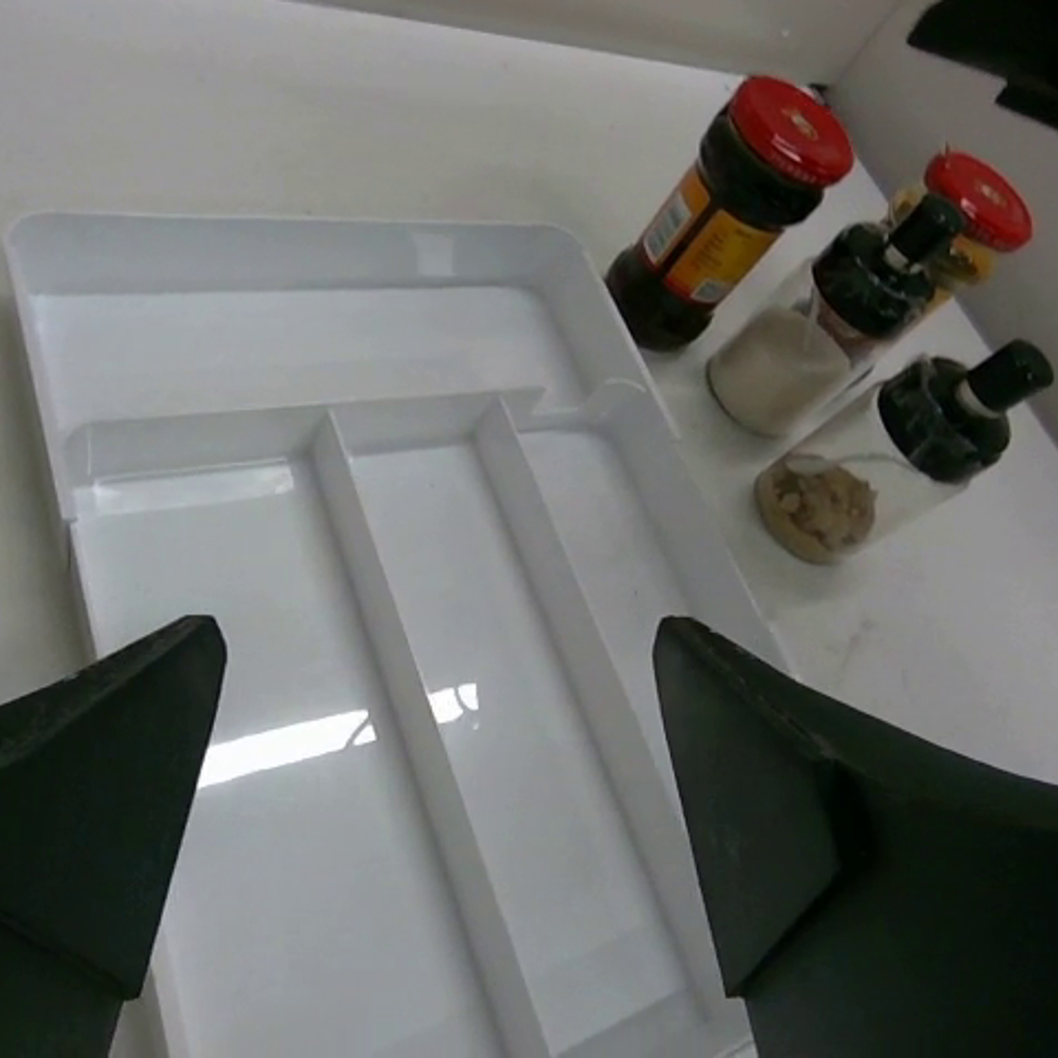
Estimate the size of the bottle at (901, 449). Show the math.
Actual size ≈ 14.6 cm
Edges: (771, 535), (1044, 357)
Size in the image = √((1044 - 771)² + (535 - 357)²) = 326 px
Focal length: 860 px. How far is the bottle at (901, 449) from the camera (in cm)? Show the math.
Distance = focal length · actual size / size in the image = 860 · 14.6 / 326 = 38.5 cm
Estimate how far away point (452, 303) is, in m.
0.444
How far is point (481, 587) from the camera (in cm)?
36.8
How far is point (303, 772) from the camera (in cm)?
30.4
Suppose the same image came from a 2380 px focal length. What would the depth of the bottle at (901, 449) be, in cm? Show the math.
Distance = focal length · actual size / size in the image = 2380 · 14.6 / 326 = 106.6 cm
